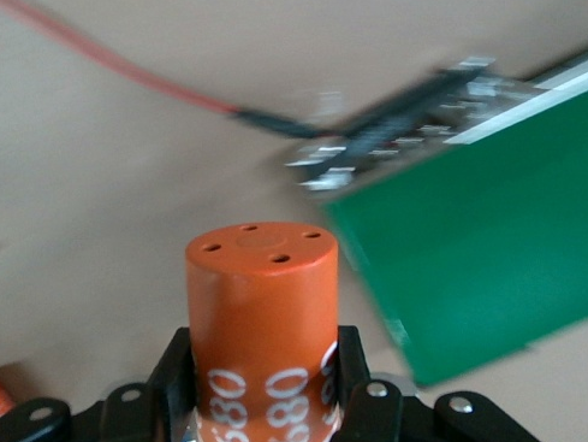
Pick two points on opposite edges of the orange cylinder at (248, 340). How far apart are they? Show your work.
Physical size ≈ 4.2 cm
Edges: (191, 340), (336, 340)
Apparent size = 336 - 191 = 145 px
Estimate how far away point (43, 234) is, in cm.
32.5
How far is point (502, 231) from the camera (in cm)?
26.3
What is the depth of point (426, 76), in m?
0.299
